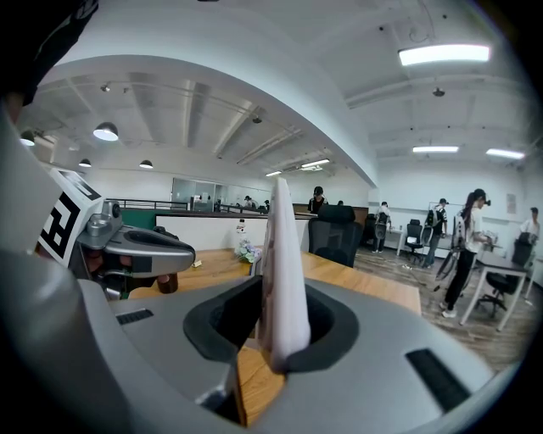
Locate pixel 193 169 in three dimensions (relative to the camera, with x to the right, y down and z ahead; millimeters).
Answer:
(-3582, -1981, 4974)

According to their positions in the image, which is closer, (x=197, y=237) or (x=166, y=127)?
(x=197, y=237)

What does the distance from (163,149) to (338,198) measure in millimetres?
7640

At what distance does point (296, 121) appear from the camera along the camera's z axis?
4.298 ft

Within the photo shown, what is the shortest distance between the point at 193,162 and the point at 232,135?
246.7 cm

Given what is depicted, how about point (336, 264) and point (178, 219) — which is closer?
point (178, 219)

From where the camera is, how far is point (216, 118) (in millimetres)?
3123

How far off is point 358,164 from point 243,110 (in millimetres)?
2892

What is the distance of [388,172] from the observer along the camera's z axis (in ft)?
10.73

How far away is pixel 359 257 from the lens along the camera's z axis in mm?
2829

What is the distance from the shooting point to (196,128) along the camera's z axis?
354.8 centimetres

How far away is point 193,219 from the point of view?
67.2 centimetres

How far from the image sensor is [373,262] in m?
2.48

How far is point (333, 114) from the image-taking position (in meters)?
1.63

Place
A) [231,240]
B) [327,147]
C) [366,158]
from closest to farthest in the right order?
[231,240]
[327,147]
[366,158]

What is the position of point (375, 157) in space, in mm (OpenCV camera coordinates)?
(3294, -1821, 3279)

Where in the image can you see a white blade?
(282, 272)

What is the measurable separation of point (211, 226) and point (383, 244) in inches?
181.68
